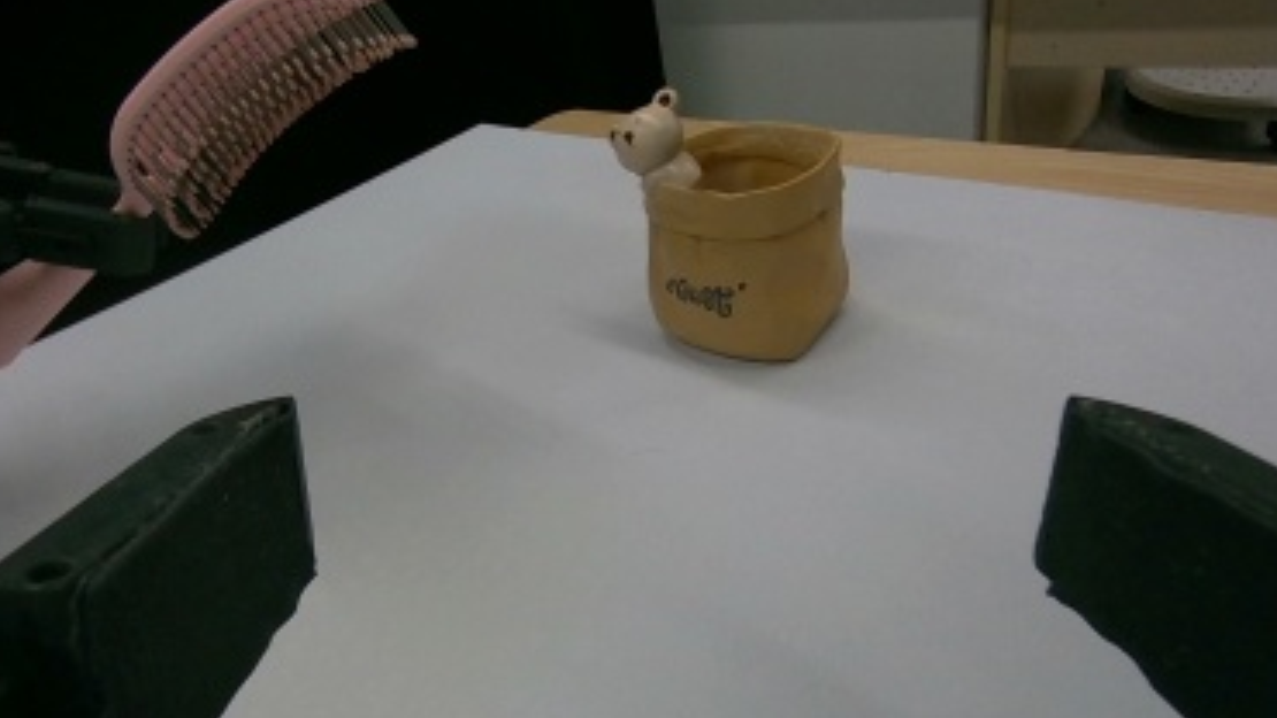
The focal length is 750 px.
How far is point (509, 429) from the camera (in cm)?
31.3
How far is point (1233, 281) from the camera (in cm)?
28.6
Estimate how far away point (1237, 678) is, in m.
0.071
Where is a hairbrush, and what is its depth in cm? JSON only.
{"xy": [305, 29], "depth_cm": 26.1}
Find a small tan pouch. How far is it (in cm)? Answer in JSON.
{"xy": [747, 260], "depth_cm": 28.0}
